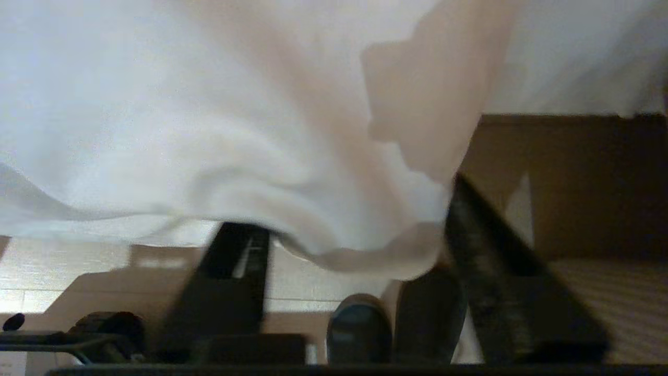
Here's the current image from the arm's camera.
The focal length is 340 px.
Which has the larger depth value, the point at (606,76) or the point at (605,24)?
The point at (606,76), I'd say.
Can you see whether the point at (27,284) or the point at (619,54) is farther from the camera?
I'd go with the point at (27,284).
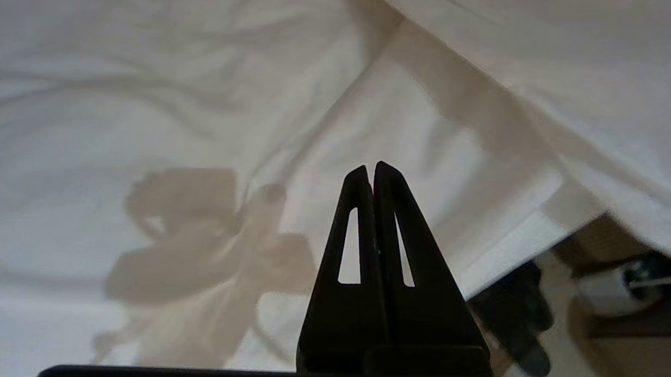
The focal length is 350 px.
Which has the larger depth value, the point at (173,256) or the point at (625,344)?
The point at (625,344), I'd say.
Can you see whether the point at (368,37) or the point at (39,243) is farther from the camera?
I'd go with the point at (368,37).
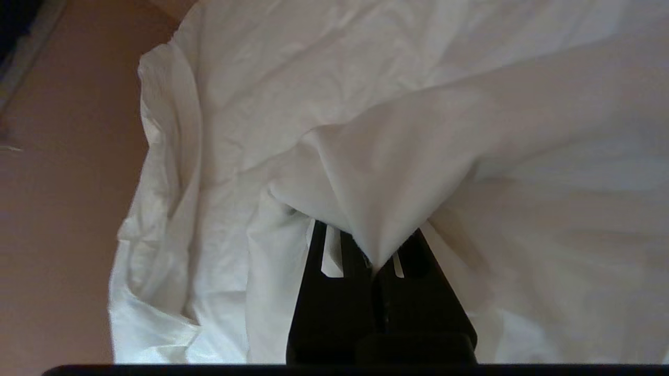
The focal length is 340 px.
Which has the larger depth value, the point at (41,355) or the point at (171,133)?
The point at (41,355), I'd say.
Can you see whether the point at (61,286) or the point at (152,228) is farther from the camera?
I'd go with the point at (61,286).
